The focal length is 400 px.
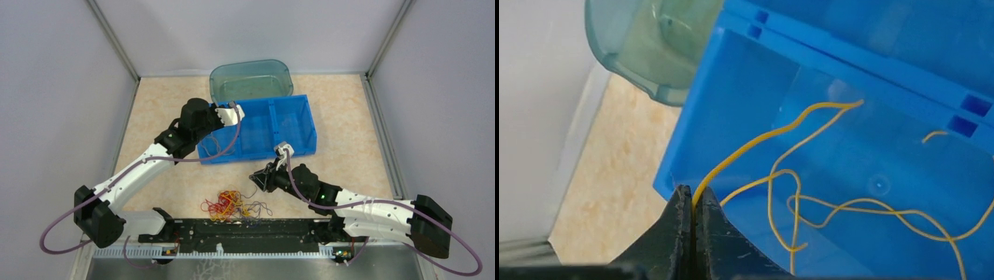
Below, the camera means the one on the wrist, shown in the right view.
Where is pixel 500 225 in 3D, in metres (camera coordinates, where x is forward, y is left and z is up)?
(0.624, 0.410, -0.143)

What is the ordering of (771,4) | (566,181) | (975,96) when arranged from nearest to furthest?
(975,96), (771,4), (566,181)

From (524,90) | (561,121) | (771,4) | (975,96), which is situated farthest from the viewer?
(561,121)

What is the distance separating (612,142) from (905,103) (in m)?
0.435

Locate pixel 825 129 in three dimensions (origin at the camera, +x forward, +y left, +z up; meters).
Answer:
(0.359, -0.066, 0.009)

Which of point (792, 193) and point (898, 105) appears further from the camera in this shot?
point (792, 193)

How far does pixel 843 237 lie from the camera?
34.5 centimetres

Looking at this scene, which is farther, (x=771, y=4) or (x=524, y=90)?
(x=524, y=90)

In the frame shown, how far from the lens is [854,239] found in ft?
1.115

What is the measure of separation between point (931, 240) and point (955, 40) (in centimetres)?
14.3

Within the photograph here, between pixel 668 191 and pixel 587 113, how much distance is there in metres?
0.340

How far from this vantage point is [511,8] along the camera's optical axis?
0.446 metres

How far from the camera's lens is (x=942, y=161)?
305 millimetres

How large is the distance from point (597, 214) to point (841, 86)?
405 millimetres

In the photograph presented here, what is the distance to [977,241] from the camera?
0.291 meters

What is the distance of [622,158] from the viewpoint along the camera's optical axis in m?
0.540

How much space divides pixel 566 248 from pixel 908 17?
58.2cm

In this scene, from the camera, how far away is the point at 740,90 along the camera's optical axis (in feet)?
1.093

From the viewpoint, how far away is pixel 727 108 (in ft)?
1.097

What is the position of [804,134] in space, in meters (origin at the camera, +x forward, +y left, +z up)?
(0.371, -0.051, 0.005)

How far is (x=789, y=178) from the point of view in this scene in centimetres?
37.7

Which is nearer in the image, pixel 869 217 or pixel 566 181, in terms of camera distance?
pixel 869 217

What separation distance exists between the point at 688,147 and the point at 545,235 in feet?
1.664
